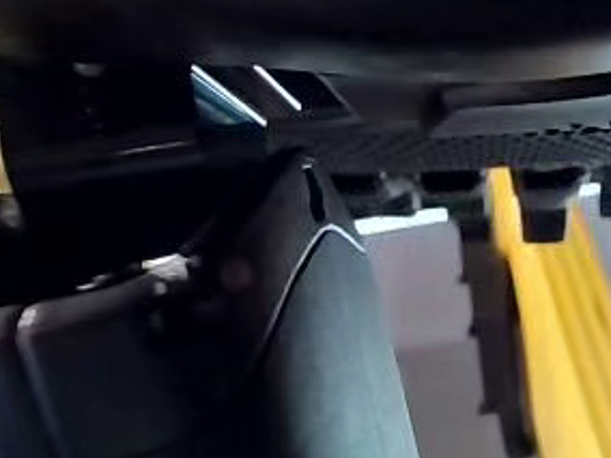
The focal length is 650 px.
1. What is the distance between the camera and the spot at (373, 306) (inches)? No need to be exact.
3 in
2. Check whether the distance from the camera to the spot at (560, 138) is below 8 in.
yep
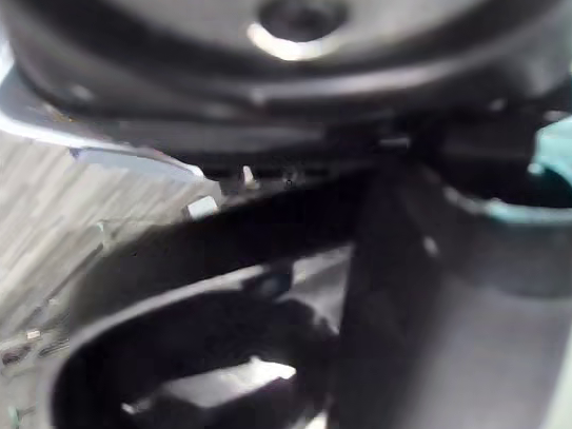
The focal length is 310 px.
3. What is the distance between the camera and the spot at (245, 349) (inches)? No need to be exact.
4 in
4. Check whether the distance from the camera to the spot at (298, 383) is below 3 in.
nope
